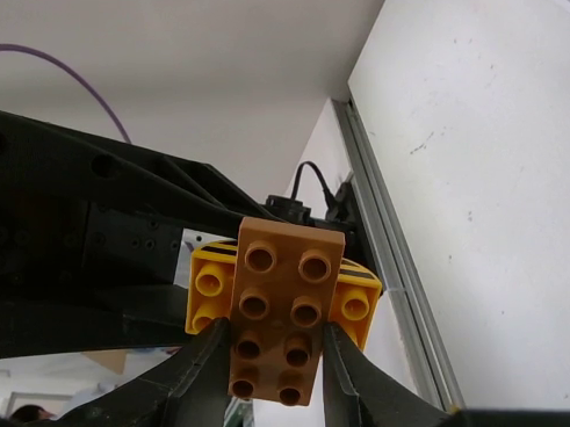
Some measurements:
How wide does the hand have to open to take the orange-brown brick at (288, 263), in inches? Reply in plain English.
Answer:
Side to side, the width of the orange-brown brick at (288, 263) is about 1.2 inches.
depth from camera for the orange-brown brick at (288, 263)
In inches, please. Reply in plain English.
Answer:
The range from the camera to the orange-brown brick at (288, 263) is 5.4 inches.
